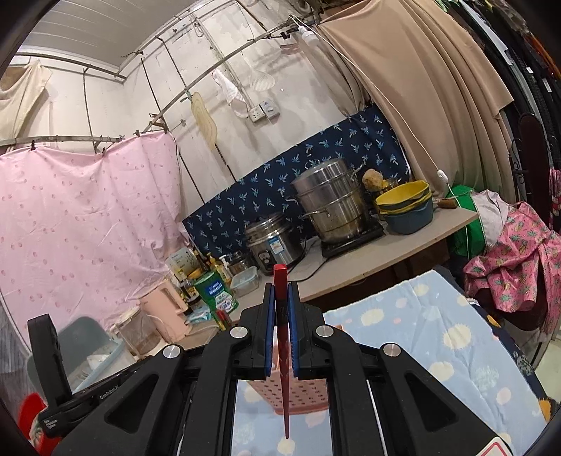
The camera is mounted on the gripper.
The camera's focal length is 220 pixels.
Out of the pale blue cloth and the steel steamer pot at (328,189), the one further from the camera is the steel steamer pot.
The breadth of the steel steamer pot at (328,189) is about twenty-five centimetres.
